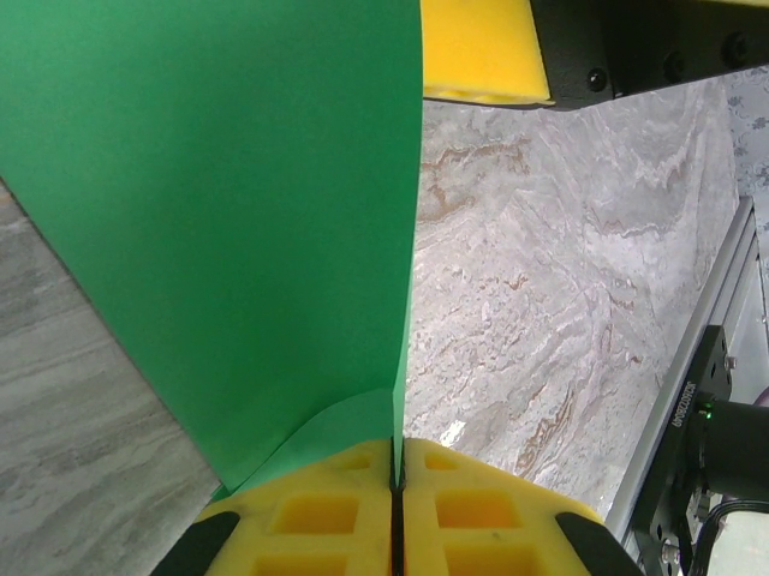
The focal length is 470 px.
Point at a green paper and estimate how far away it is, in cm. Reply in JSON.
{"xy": [212, 156], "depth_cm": 9.5}
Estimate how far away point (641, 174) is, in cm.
27.4
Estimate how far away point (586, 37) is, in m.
0.120
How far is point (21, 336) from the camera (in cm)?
7.7
